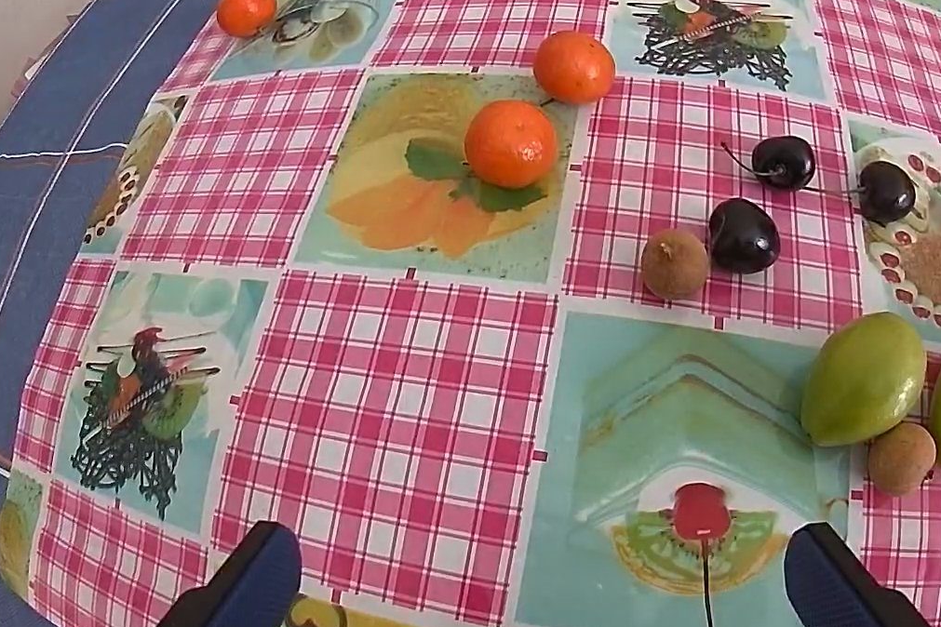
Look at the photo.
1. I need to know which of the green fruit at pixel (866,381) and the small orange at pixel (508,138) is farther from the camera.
The small orange
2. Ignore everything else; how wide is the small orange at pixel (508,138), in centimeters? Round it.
4 cm
